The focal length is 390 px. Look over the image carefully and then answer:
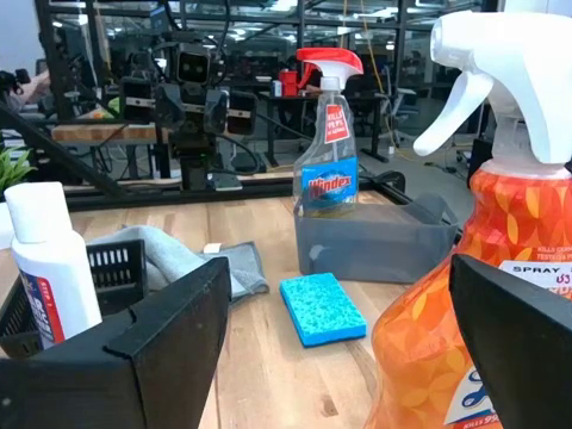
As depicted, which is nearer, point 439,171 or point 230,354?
point 230,354

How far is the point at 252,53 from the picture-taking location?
4436mm

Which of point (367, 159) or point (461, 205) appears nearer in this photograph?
point (461, 205)

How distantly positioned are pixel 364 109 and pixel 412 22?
4.190 feet

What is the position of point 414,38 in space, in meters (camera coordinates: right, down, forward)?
(1.710, -2.339, 5.022)

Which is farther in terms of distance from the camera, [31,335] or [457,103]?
[31,335]

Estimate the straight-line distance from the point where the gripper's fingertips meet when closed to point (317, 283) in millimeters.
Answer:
336

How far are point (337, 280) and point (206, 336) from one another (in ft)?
1.312

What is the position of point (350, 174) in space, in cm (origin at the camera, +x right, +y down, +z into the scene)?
(9.9, -6.0, 57.9)

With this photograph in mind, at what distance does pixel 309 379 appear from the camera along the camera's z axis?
0.327m

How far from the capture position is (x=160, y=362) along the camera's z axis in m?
0.068

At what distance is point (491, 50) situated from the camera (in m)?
0.152

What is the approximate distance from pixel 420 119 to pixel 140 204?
5443 millimetres

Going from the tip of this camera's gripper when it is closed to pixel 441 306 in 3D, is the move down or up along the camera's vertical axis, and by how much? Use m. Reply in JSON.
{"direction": "down", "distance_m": 0.027}

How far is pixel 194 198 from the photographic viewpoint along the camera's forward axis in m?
0.749

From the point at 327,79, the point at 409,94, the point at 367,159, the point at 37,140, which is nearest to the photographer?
the point at 327,79

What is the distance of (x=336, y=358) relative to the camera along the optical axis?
1.145 ft

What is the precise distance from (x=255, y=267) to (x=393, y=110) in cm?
514.2

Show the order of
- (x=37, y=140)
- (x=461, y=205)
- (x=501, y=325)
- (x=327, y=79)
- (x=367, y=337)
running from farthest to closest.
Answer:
(x=461, y=205)
(x=37, y=140)
(x=327, y=79)
(x=367, y=337)
(x=501, y=325)

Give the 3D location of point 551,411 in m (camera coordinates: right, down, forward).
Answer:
(0.048, 0.036, 0.066)

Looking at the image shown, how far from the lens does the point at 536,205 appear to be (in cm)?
16.6

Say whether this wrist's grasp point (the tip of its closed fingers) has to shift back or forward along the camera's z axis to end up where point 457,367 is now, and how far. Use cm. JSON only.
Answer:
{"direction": "forward", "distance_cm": 7.0}

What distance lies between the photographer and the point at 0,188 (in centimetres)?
53.3

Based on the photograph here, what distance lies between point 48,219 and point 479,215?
0.746 feet

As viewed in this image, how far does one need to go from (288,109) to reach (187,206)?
384.7 cm

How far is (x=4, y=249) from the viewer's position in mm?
563

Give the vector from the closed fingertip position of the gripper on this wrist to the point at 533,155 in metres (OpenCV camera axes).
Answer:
(0.093, -0.044, 0.057)
